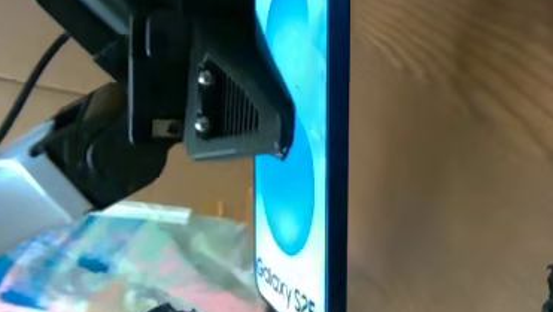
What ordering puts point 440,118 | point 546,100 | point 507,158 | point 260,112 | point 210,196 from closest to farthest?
point 260,112 < point 546,100 < point 507,158 < point 440,118 < point 210,196

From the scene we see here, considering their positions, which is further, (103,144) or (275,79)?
(103,144)

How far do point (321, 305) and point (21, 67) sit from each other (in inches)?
32.90

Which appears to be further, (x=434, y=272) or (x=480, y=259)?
(x=434, y=272)

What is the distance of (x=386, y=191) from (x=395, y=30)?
0.172m

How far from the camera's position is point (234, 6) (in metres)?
0.228

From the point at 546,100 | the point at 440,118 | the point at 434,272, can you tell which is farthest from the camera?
the point at 440,118

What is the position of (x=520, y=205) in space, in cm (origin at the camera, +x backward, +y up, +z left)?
(-28.8, -3.1, -15.5)

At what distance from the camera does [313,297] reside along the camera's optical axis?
0.159 m

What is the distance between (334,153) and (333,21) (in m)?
0.039

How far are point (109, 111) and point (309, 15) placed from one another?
19.5 centimetres

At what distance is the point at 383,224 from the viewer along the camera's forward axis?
0.454 metres

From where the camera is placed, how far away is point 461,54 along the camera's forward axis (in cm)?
37.8

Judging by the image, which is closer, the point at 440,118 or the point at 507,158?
the point at 507,158

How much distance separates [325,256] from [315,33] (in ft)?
0.224

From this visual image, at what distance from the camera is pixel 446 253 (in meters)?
0.353

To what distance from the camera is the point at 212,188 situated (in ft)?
3.297

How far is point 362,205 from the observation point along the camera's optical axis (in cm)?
50.3

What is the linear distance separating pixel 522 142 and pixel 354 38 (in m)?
0.344

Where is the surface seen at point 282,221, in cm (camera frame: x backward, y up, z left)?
(-18.5, -2.5, -0.3)

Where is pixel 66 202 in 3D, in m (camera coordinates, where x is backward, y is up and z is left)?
(-0.320, -0.029, 0.128)

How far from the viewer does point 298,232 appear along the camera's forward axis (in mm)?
170

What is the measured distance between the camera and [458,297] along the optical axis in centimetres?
33.1
